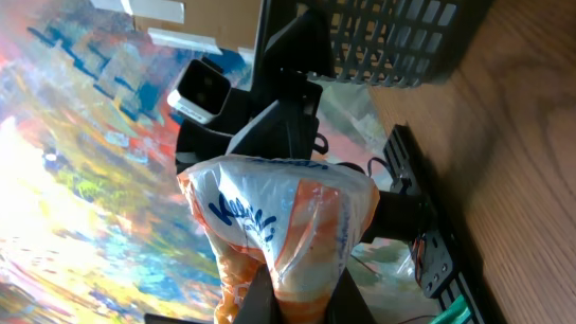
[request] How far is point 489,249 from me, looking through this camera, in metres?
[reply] Point 489,249 sits about 0.353 metres away.
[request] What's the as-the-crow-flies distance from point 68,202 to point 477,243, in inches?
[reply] Approximately 53.5 inches.
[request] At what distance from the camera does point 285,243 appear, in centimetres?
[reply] The camera is 8.0 centimetres from point 285,243.
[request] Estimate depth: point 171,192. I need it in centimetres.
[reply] 122.5 centimetres or so.
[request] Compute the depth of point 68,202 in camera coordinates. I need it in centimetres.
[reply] That's 127.1 centimetres.
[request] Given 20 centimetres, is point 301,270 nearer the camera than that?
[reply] yep
